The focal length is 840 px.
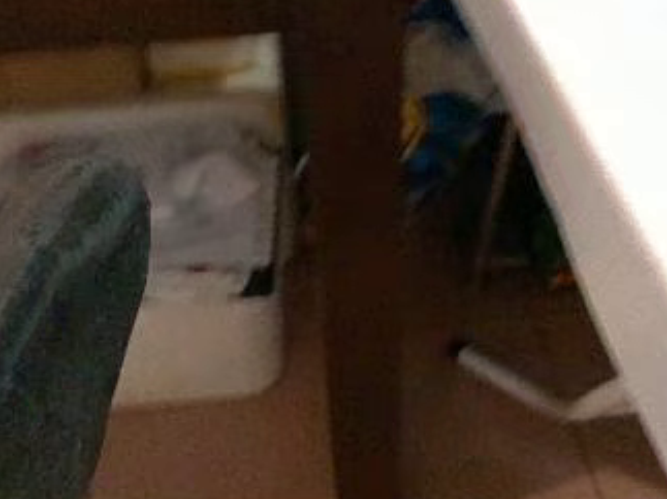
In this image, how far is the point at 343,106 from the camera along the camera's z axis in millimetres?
480

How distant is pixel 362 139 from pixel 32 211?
0.425 metres

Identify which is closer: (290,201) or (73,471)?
(73,471)

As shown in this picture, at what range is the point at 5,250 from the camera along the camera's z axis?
0.076m

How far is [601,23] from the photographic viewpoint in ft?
0.864

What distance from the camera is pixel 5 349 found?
0.066 metres

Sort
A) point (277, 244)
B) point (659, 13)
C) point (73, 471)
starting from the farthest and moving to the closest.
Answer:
point (277, 244) > point (659, 13) > point (73, 471)

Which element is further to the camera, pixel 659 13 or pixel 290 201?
pixel 290 201

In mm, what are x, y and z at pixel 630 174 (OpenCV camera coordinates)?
(76, -19, 210)

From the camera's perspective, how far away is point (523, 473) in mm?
921

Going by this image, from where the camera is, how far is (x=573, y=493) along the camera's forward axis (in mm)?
904

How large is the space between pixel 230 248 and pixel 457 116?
258 millimetres

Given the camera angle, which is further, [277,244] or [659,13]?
[277,244]

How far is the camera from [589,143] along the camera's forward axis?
22.7 cm

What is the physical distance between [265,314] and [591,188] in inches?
27.18

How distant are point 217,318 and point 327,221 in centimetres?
36.2

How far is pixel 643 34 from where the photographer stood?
0.257 metres

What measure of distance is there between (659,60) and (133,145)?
2.477 ft

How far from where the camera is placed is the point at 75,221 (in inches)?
3.25

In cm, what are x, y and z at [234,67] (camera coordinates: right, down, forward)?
(-11.6, -21.7, 98.6)

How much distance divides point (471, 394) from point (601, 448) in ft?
0.498

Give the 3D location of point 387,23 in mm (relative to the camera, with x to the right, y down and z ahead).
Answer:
(29, -120, 437)

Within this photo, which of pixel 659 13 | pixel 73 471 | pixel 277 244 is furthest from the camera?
pixel 277 244
